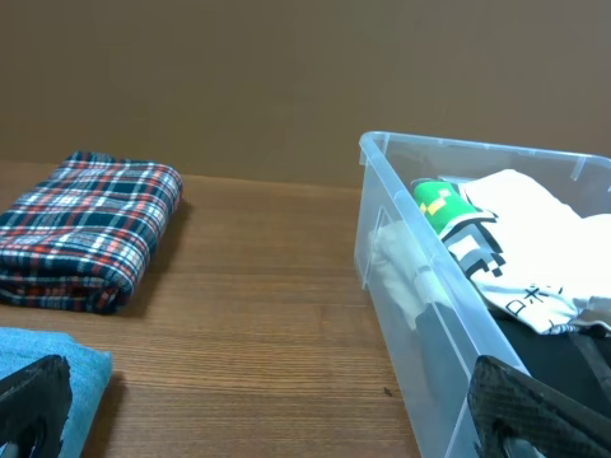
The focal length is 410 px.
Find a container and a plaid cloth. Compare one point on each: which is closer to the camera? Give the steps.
Container: pixel (441, 328), depth ≈ 22.4 cm
Plaid cloth: pixel (61, 253), depth ≈ 32.1 cm
Depths: 22.4 < 32.1
Closer: container
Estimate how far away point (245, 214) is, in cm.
51.7
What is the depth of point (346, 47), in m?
0.523
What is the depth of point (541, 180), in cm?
44.1
